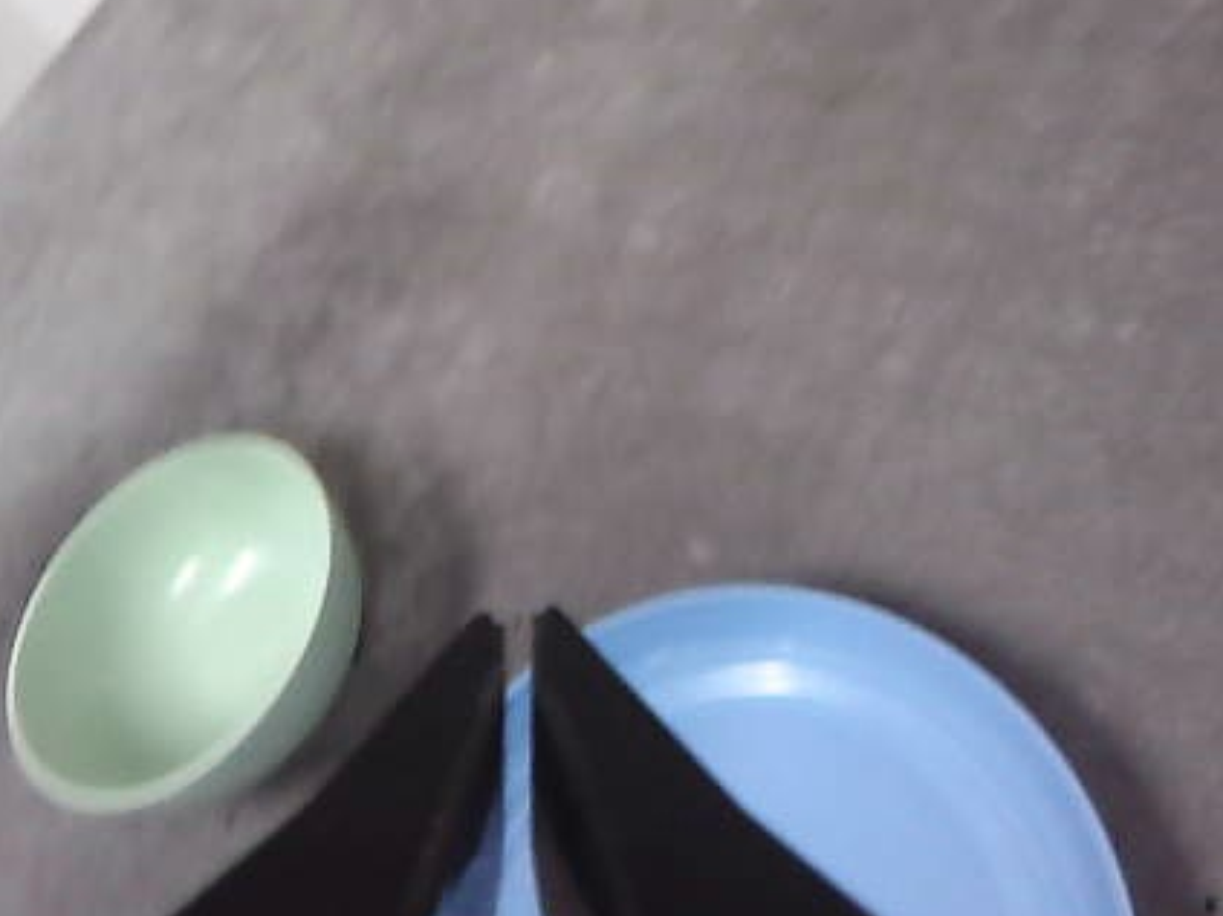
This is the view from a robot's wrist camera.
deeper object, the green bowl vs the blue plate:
The green bowl
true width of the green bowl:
14 cm
